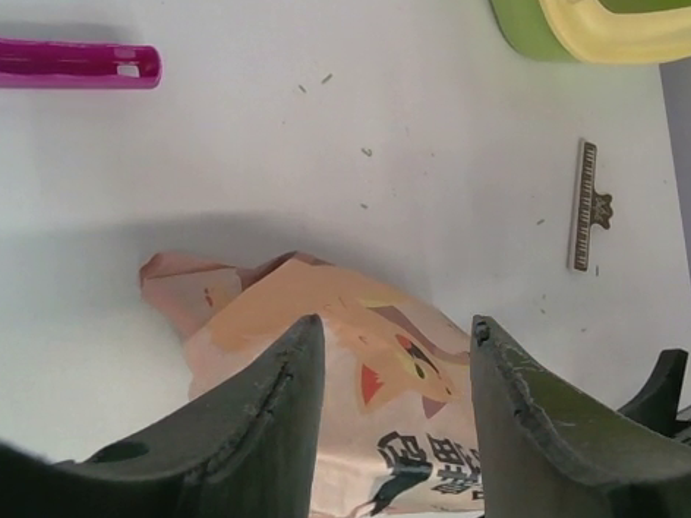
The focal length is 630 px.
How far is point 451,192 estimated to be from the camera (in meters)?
0.55

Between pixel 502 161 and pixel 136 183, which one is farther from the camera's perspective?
pixel 502 161

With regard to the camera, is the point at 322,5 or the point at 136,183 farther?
the point at 322,5

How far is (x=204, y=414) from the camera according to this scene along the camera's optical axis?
0.296ft

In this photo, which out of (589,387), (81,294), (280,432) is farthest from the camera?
(589,387)

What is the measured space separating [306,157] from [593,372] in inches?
15.37

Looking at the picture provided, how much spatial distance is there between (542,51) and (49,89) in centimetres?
43.4

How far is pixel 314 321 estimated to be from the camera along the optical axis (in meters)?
0.15

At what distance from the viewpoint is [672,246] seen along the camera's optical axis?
2.492 ft

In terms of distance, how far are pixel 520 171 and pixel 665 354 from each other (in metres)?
0.23

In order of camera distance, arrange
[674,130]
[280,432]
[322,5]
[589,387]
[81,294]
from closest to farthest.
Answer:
[280,432] < [81,294] < [322,5] < [589,387] < [674,130]

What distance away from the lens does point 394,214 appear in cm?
50.9

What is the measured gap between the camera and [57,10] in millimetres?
378

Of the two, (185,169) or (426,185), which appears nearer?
(185,169)

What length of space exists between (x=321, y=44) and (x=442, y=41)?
0.13m

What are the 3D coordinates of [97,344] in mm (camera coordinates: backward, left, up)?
(-374, 141, -49)

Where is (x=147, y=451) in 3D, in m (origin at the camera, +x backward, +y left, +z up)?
(-0.076, 0.023, -0.022)

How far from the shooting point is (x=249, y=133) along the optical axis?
1.447 ft

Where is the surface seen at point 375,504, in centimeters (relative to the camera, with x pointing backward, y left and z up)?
(-29.6, -1.5, -11.5)

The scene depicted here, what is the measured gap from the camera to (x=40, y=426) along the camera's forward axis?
0.35 metres

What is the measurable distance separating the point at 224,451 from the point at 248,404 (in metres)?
0.02

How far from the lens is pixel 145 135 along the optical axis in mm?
400

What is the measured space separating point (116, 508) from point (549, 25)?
57.5 cm
